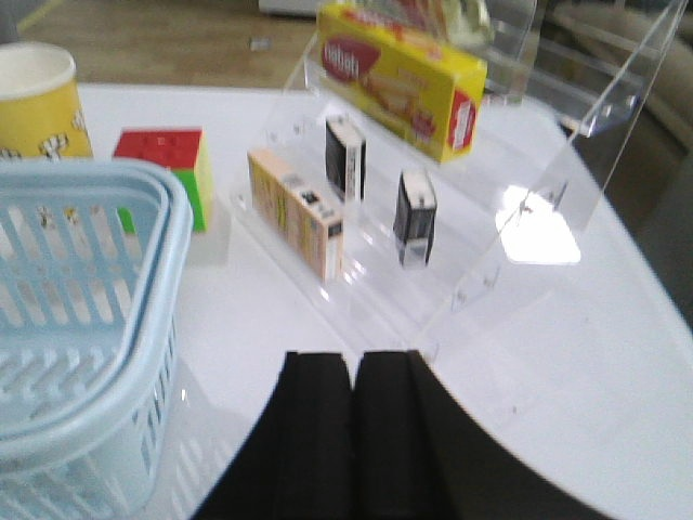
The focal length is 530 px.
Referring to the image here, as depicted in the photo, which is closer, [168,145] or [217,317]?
[217,317]

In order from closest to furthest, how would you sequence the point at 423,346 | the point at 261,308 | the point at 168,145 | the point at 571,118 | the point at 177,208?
the point at 177,208
the point at 571,118
the point at 423,346
the point at 261,308
the point at 168,145

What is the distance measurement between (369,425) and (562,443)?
0.41 meters

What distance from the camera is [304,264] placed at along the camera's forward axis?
1.875 feet

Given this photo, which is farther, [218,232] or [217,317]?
[218,232]

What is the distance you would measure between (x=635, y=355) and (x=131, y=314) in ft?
1.48

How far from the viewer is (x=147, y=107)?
81.5 cm

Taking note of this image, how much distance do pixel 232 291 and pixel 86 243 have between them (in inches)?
6.26

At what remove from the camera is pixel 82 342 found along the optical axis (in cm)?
48.0

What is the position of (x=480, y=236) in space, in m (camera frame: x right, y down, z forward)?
(0.160, -0.012, 0.622)

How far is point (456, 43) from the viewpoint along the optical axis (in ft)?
1.49

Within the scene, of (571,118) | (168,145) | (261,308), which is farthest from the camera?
(168,145)

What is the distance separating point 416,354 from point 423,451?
3.1 centimetres

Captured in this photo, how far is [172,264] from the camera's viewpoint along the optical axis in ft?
1.04

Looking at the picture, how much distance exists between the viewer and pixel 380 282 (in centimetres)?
56.1

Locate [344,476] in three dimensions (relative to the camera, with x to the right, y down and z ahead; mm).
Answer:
(0, 33, 78)

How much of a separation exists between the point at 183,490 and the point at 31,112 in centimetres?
36.4

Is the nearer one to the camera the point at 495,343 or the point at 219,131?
the point at 495,343

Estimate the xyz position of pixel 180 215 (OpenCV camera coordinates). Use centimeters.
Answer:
(-10.6, -2.1, 34.8)

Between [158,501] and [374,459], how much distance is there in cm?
36.9

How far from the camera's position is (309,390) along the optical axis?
0.10 m

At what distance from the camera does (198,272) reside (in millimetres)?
562

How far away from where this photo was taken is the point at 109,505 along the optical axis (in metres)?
0.34
